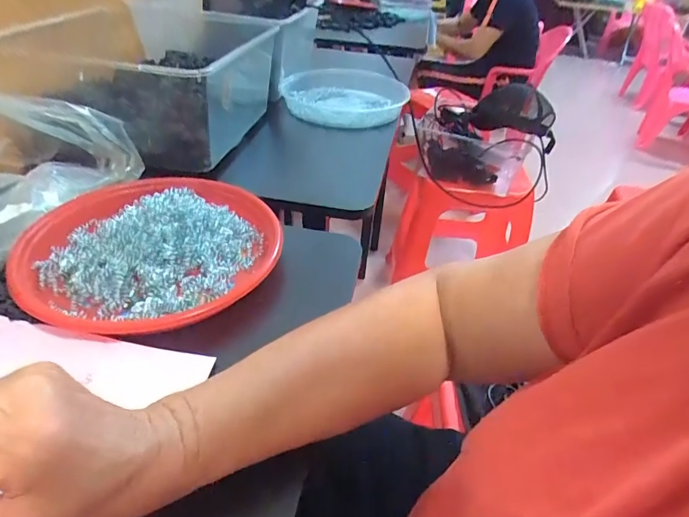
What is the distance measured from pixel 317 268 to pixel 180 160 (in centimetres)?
23.8

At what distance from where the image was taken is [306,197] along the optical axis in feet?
3.482

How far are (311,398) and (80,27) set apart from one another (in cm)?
77.3

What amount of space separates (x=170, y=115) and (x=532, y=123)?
40.07 inches

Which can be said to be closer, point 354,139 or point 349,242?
point 349,242

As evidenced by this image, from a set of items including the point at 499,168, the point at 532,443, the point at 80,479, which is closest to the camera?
the point at 80,479

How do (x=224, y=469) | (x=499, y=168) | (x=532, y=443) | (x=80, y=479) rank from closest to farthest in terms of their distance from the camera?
(x=80, y=479) → (x=532, y=443) → (x=224, y=469) → (x=499, y=168)

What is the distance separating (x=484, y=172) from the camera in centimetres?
123.5

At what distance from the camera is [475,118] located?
1256 millimetres

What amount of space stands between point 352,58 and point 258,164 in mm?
540

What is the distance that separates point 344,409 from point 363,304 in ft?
0.246

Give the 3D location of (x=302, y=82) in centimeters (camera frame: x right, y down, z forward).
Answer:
(-8.2, -34.3, 86.9)

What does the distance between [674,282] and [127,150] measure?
55.9cm

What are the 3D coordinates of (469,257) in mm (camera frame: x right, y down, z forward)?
(462, -3, 1648)

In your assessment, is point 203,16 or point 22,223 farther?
point 203,16

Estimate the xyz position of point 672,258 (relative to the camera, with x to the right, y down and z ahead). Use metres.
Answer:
(0.147, 0.000, 0.199)

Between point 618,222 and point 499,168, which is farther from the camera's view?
point 499,168

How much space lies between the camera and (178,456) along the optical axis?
22.9cm

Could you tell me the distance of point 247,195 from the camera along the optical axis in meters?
0.509

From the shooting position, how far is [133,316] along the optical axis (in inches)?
14.59

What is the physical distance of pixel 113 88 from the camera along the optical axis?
547 mm

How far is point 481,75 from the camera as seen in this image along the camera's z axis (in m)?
2.219

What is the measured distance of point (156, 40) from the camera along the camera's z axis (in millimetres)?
799
